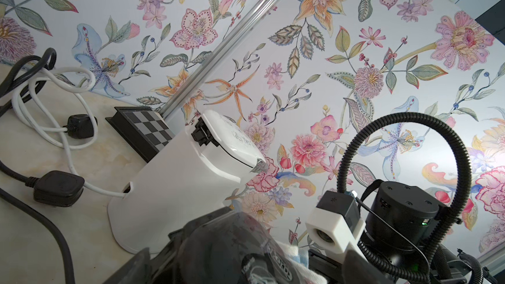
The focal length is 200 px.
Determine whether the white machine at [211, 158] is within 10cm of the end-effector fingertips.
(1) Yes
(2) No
(2)
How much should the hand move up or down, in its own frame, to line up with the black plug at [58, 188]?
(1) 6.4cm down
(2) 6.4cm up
(1)
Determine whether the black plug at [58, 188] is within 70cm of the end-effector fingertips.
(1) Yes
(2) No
(1)
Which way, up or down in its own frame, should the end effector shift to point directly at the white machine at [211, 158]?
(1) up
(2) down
(2)
